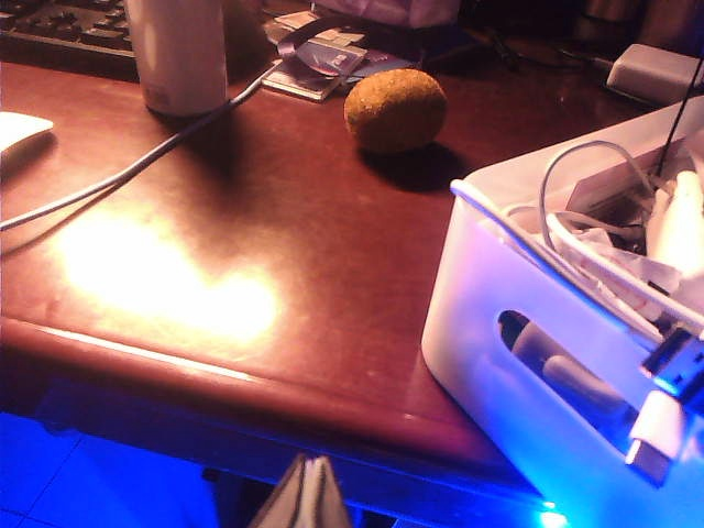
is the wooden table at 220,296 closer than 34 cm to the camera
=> yep
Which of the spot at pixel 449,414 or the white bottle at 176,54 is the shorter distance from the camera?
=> the spot at pixel 449,414
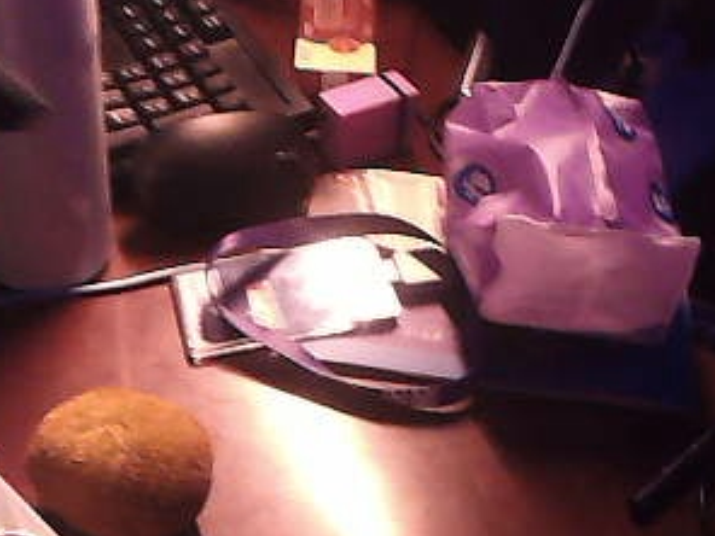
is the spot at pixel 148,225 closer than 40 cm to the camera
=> nope
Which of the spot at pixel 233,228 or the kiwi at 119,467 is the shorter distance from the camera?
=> the kiwi at 119,467
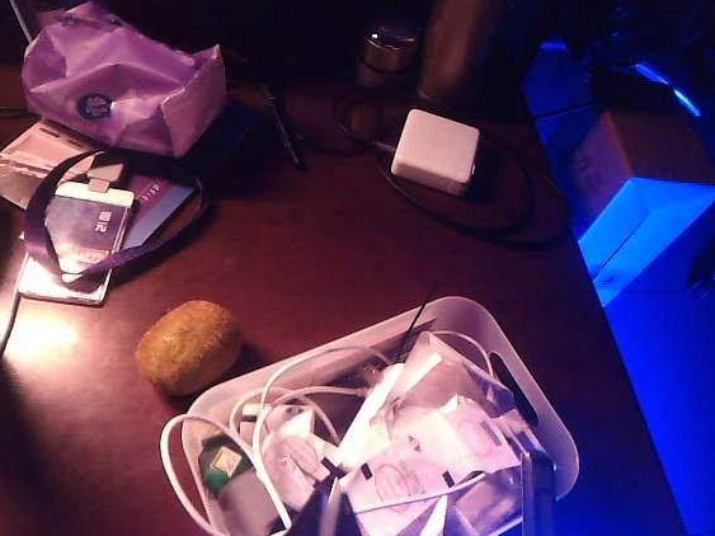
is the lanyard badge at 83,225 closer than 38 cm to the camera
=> nope
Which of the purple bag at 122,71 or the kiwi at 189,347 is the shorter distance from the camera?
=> the kiwi
